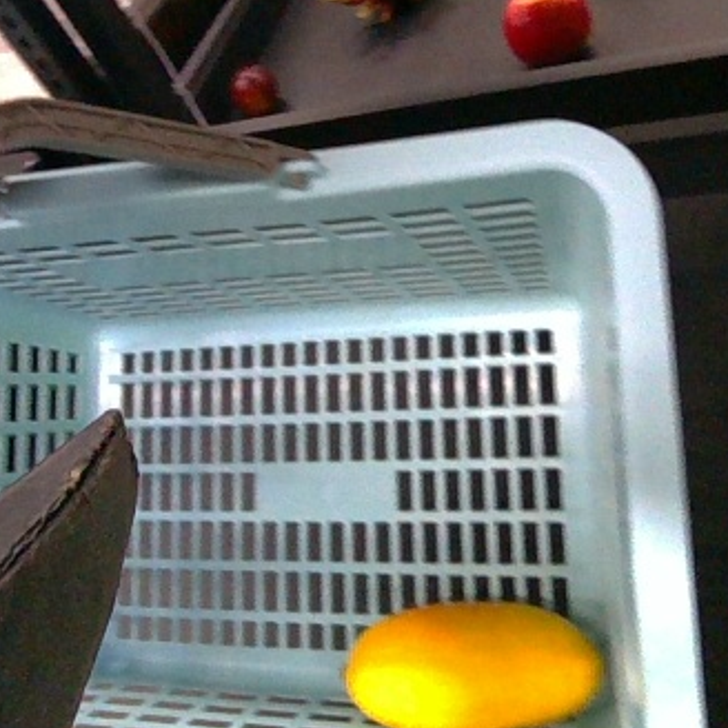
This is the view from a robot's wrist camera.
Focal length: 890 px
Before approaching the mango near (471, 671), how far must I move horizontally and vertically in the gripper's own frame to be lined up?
right by 2.2 cm / down by 29.5 cm
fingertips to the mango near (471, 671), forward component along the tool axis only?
16.6 cm
